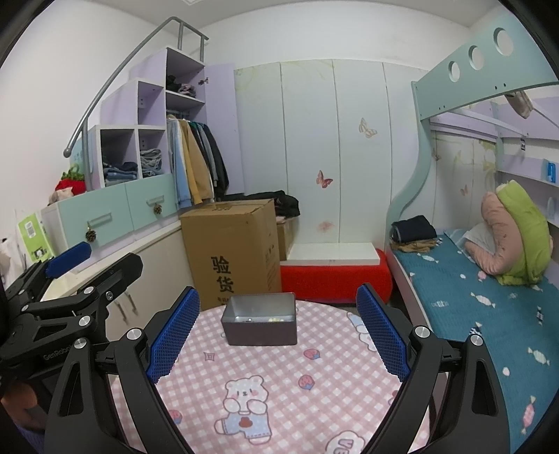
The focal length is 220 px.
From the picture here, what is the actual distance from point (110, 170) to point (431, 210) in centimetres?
211.9

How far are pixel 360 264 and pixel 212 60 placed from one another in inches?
80.89

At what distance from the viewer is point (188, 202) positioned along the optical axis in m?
1.21

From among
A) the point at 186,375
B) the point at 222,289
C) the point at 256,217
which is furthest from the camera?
the point at 222,289

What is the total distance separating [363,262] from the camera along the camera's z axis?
53.95 inches

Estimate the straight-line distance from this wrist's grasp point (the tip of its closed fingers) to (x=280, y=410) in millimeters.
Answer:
270

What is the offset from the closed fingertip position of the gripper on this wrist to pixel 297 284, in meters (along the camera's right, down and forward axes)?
(0.153, 0.319, 1.333)

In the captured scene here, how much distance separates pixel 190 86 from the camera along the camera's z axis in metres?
1.28

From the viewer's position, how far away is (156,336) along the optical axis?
0.234 ft

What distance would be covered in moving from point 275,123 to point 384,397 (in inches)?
66.46

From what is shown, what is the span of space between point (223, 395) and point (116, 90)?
1483 mm

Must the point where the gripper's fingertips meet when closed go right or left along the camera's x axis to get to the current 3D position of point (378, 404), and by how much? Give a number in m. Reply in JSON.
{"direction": "right", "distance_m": 0.160}

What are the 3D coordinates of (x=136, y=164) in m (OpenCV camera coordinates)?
(-0.715, -0.348, 0.902)

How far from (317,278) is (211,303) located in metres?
0.71

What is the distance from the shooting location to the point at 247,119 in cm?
153.8

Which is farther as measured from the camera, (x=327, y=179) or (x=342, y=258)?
(x=327, y=179)

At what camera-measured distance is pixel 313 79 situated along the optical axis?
1321 millimetres

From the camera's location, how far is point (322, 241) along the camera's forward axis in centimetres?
173.5

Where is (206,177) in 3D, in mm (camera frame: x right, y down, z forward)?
(-442, -351, 1312)

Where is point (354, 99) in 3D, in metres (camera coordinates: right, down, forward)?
(0.587, -0.991, 1.305)

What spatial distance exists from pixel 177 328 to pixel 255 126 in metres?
1.71

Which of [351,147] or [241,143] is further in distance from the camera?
[241,143]

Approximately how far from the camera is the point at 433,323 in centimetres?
67.6

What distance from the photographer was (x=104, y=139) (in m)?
0.79

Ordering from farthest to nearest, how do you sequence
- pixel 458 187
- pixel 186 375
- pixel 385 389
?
pixel 458 187
pixel 186 375
pixel 385 389

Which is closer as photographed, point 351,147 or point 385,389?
point 385,389

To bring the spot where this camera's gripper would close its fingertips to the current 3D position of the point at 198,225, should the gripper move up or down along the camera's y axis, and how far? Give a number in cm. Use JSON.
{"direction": "up", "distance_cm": 7.5}
